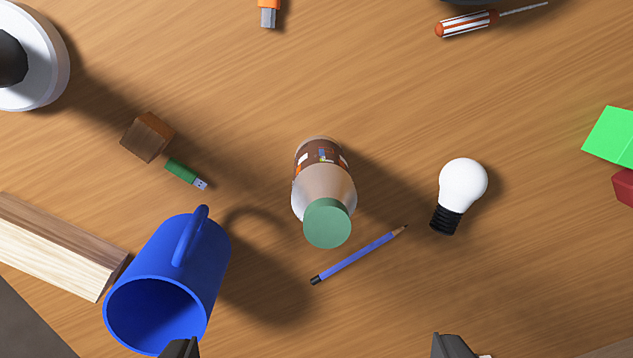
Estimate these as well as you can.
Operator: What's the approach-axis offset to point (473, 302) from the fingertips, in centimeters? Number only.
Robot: 25.5
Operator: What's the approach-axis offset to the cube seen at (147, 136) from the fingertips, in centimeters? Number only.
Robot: 22.2
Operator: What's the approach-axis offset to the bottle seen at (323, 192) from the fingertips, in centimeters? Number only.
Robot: 13.5
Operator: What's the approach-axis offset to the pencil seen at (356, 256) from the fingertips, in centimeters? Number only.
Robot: 24.6
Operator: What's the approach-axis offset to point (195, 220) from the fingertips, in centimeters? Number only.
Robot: 18.0
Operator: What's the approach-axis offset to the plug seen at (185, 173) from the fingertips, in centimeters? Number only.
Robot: 23.9
